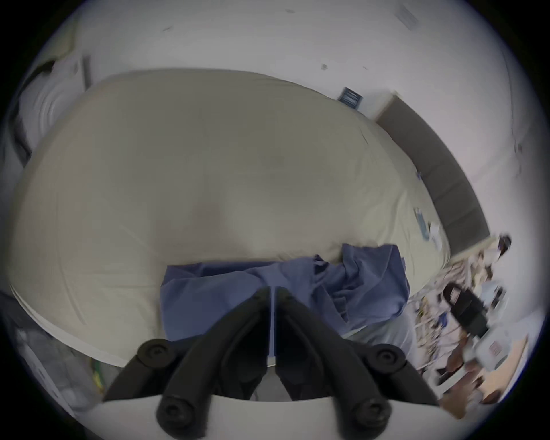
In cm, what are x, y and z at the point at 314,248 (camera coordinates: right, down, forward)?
(6.6, 4.7, 26.4)

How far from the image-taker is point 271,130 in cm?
37.3

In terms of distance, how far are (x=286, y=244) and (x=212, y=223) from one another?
0.115 meters

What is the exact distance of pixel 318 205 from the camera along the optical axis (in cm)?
31.1

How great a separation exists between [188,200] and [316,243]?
0.220m

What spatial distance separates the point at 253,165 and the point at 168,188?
0.158 metres

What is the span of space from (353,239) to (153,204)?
367 mm

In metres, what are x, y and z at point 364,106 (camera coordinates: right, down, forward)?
(0.694, -0.889, 0.935)

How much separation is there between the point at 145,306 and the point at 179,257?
0.262ft

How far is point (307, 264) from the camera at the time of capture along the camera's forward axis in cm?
23.2

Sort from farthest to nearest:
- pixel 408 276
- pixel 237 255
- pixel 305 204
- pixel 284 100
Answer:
1. pixel 284 100
2. pixel 408 276
3. pixel 305 204
4. pixel 237 255

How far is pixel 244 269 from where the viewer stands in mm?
202

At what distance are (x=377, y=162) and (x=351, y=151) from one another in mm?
153

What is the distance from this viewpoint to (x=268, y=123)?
385 mm

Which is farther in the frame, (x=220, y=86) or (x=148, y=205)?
(x=220, y=86)

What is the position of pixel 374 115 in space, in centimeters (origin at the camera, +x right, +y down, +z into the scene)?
(81.8, -87.3, 99.4)

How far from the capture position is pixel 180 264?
0.179m

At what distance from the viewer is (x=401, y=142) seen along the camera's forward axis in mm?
795

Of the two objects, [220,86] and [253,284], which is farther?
[220,86]

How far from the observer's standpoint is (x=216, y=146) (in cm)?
28.7

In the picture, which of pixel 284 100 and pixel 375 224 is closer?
pixel 375 224

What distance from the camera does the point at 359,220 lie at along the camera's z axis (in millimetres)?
340

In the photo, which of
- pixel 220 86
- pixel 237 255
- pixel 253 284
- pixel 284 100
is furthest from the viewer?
pixel 284 100
